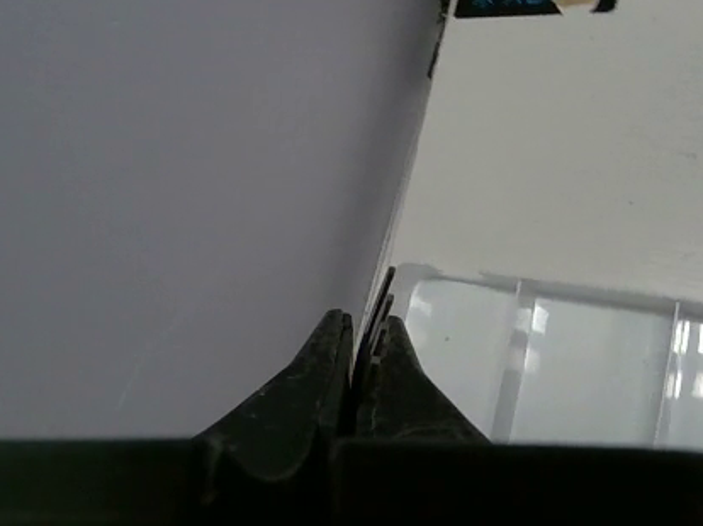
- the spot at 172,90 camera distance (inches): 12.7
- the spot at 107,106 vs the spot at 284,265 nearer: spot at 107,106
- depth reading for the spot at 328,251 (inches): 17.3
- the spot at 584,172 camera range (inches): 15.0
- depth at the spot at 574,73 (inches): 15.7
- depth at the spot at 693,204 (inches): 13.6
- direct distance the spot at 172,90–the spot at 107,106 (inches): 1.4
